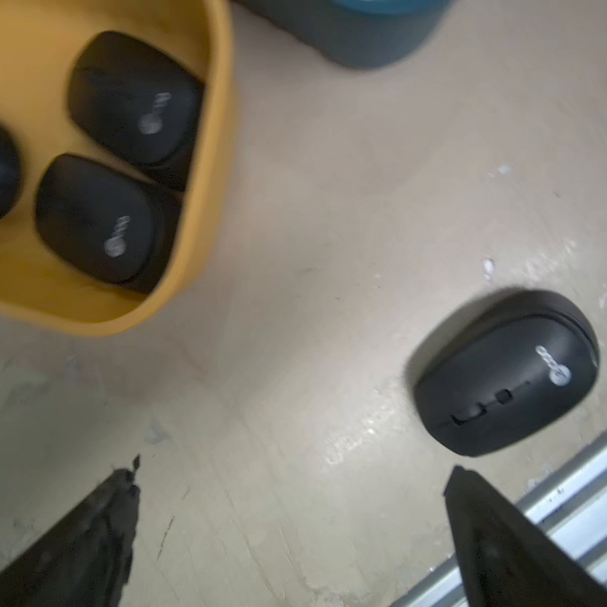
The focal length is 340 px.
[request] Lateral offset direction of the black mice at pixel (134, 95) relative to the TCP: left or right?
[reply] That's left.
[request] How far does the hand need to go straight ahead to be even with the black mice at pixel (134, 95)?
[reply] Approximately 13.2 cm.
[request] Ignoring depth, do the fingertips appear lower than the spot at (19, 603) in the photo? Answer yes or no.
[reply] No.
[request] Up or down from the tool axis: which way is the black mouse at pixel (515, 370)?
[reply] You'd move down.
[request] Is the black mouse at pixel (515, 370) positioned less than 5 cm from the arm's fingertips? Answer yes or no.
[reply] No
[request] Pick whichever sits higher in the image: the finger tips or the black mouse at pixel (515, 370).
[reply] The black mouse at pixel (515, 370) is higher in the image.
